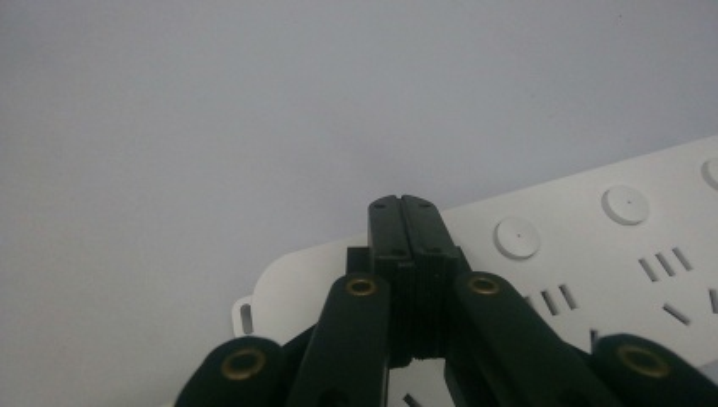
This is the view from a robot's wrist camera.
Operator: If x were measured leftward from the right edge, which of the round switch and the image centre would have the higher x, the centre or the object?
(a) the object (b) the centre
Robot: (b) the centre
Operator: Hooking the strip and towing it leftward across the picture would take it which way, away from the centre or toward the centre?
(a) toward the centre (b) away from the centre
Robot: (a) toward the centre
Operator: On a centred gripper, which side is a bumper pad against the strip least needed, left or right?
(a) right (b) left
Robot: (b) left
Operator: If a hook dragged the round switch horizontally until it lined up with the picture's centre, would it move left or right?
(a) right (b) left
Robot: (b) left
